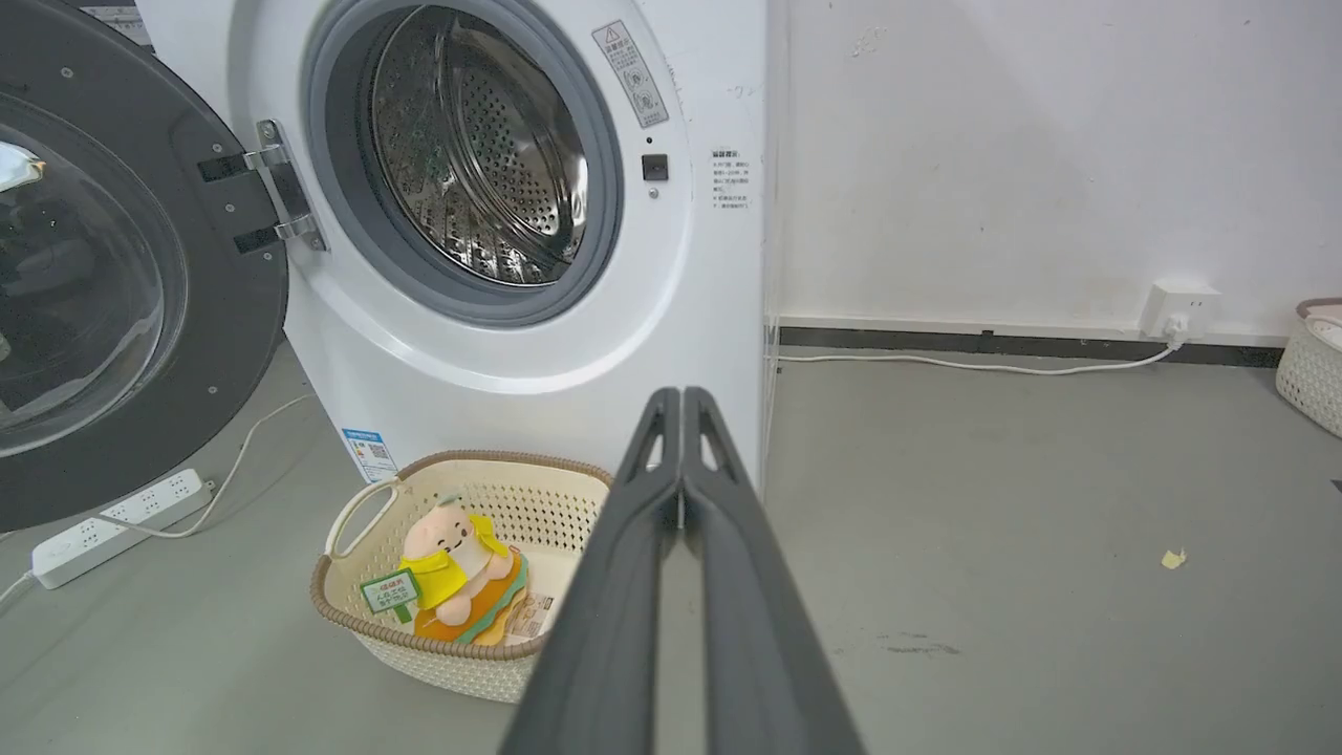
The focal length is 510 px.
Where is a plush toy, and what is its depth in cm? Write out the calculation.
Pixel: (468, 569)
Edges: (402, 552), (511, 605)
Span in pixels = √((511 − 402)² + (605 − 552)²) = 121 px
Real span ≈ 13.4 cm
Depth = focal length × real span / span in pixels = 510 × 13.4 / 121 = 56.5 cm
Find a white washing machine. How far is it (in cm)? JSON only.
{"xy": [449, 218], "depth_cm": 69.1}
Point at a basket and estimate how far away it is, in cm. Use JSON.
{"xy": [538, 494], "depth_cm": 65.3}
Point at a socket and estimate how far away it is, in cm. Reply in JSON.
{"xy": [1190, 300], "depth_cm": 82.8}
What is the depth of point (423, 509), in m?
0.653
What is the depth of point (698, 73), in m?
0.383
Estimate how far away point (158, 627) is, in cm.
64.4
